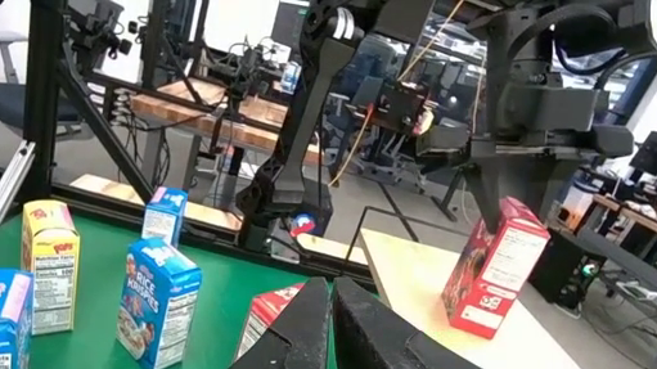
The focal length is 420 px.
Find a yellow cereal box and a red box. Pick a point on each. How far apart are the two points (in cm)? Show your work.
Yellow cereal box: at (50, 239), depth ≈ 39.6 cm
Red box: at (499, 257), depth ≈ 38.4 cm
Gap across the image ≈ 42.1 cm
Depth gap = 39.6 - 38.4 = 1.2 cm
Straight-line distance = √(gap across the image² + depth gap²) = √(42.1² + 1.2²) = 42.1 cm
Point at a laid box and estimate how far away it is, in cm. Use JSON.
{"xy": [162, 283], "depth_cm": 40.1}
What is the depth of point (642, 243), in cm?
317.0
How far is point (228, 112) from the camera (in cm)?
174.1
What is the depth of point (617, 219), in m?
3.325
